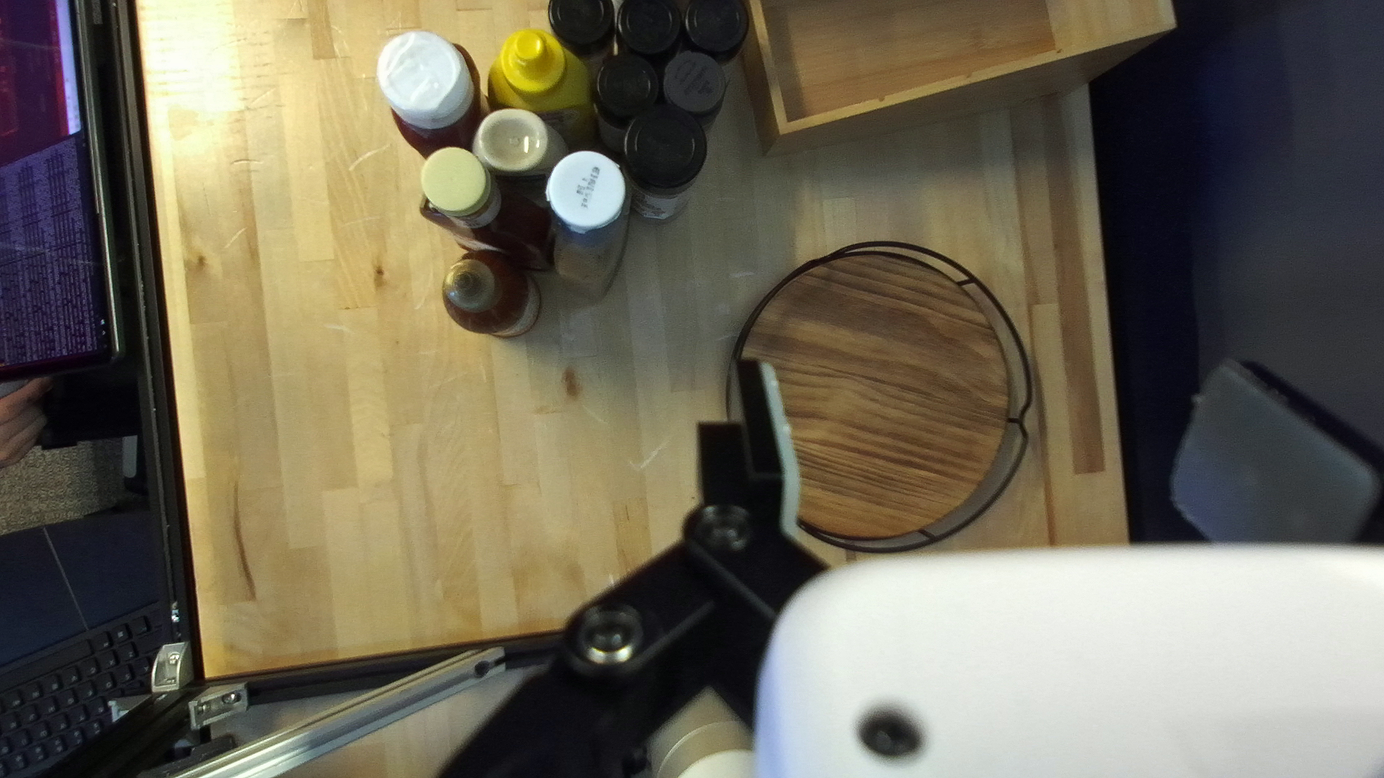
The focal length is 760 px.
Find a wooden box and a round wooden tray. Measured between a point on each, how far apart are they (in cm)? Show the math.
Wooden box: pixel (862, 65), depth ≈ 62.4 cm
Round wooden tray: pixel (872, 333), depth ≈ 60.7 cm
Difference across the image ≈ 22.1 cm
Depth difference = 62.4 - 60.7 = 1.7 cm
Distance = √(difference across the image² + depth difference²) = √(22.1² + 1.7²) = 22.2 cm
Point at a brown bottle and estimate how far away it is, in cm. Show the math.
Location: (492, 301)
Edge pixels: (466, 329), (514, 268)
Apparent span = √((514 - 466)² + (329 - 268)²) = 78 px
Actual span ≈ 5.0 cm
Depth = focal length · actual span / apparent span = 760 · 5.0 / 78 = 48.7 cm
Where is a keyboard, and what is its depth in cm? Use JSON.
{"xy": [94, 671], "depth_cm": 75.5}
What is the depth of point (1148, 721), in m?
0.063
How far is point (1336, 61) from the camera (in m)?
0.602
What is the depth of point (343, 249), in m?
0.600
